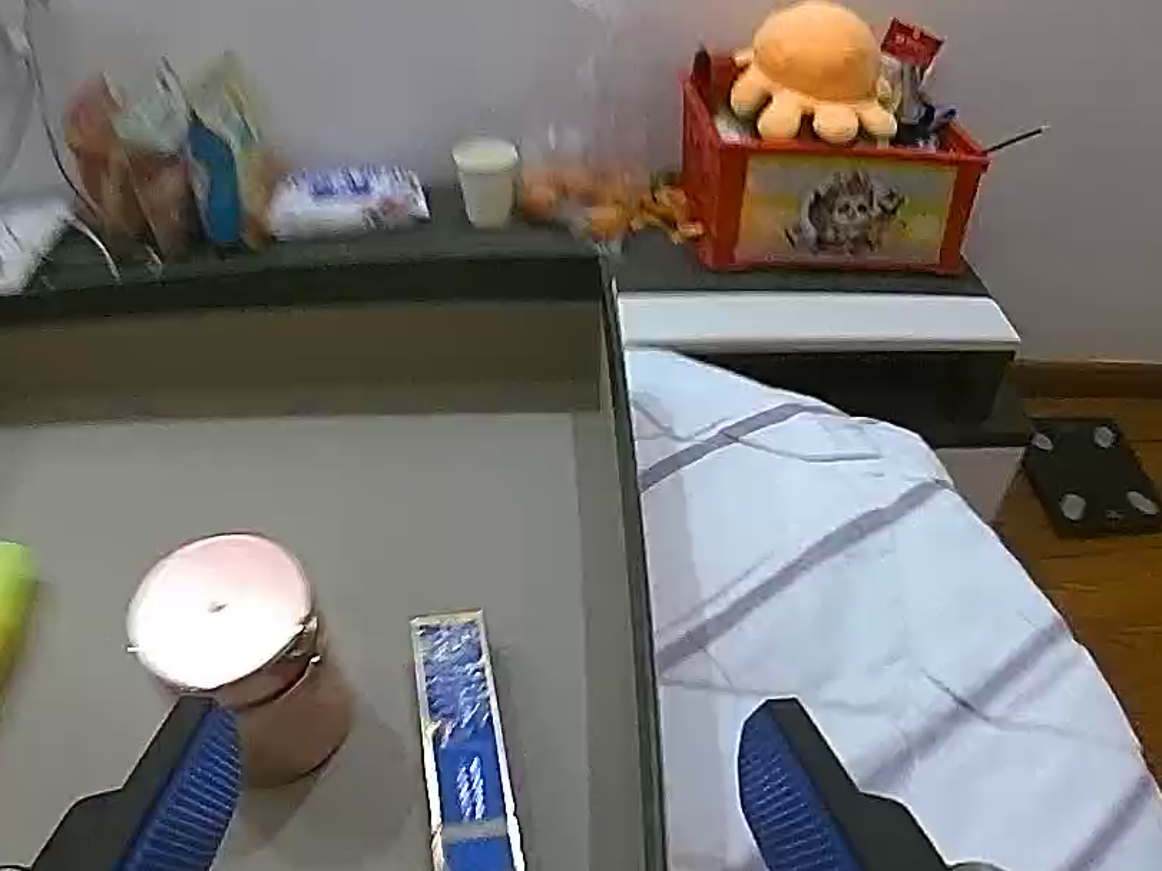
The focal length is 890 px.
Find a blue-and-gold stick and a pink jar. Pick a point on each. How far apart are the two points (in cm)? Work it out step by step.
Blue-and-gold stick: at (467, 761), depth ~ 21.3 cm
Pink jar: at (241, 655), depth ~ 19.4 cm
Gap across the image ~ 5.9 cm
Depth gap = 21.3 - 19.4 = 1.9 cm
Total distance = sqrt(gap across the image**2 + depth gap**2) = sqrt(5.9**2 + 1.9**2) = 6.2 cm
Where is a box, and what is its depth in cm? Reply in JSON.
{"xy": [629, 537], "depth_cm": 21.6}
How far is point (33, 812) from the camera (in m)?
0.219
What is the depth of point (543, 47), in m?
0.937
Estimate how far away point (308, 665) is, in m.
0.205
